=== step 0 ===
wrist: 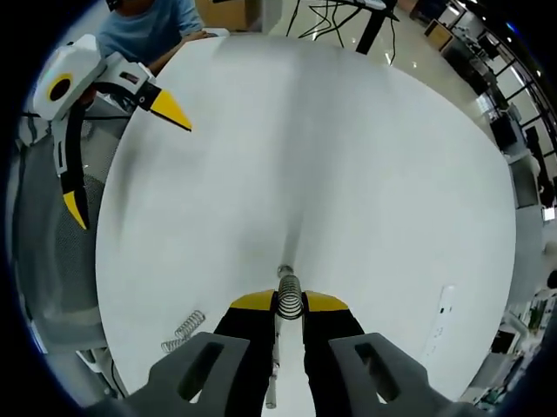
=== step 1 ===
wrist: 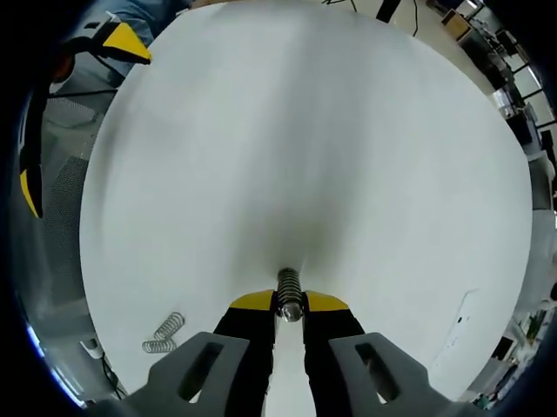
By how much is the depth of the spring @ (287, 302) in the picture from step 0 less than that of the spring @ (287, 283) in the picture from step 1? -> 2.1 centimetres
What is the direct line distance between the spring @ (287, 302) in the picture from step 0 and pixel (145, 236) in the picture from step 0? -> 19.6 centimetres
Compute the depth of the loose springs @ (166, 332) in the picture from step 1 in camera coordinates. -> 13.4 centimetres
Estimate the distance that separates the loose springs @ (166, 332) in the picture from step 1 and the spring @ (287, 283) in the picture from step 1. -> 15.0 centimetres
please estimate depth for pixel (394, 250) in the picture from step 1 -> 14.4 centimetres
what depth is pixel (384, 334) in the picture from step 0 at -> 18.7 centimetres
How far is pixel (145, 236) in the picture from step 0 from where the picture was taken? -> 18.2 centimetres
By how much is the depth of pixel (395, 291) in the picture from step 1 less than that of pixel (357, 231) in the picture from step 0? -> 6.0 centimetres
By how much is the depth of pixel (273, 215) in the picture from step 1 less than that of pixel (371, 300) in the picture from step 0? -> 5.1 centimetres
